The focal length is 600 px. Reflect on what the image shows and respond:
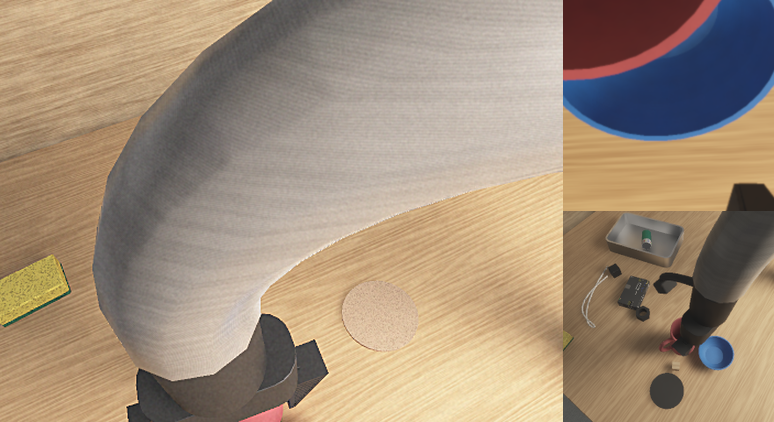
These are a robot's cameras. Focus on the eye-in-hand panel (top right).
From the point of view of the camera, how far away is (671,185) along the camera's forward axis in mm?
332

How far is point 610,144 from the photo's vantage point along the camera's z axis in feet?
1.001

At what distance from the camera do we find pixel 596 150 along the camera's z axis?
12.10 inches

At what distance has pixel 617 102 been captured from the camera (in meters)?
0.259

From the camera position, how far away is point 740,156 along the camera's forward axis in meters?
0.319
